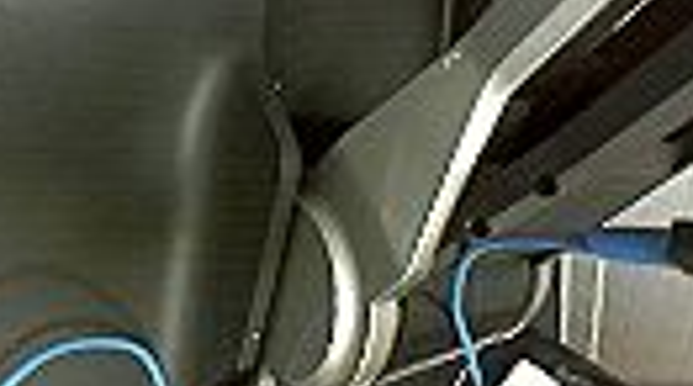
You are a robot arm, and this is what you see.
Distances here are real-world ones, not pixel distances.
Between the point at (457,140) and the point at (447,13), how far is it? Tell me briefly. -> My estimate is 213 millimeters.
Between the point at (409,44) and the point at (526,76), how far is it? Tell me briefly. -> My estimate is 175 millimeters.
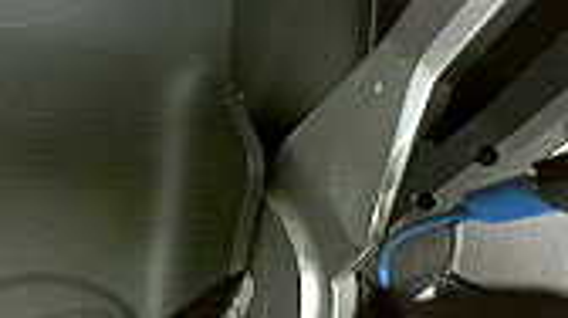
Between the point at (174,292) and the point at (103,79), how far is it? Tell me briefly. -> My estimate is 128 millimeters.
Between the point at (191,25) and the point at (167,218), how far is it? Tell me briefly. -> My estimate is 108 millimeters.
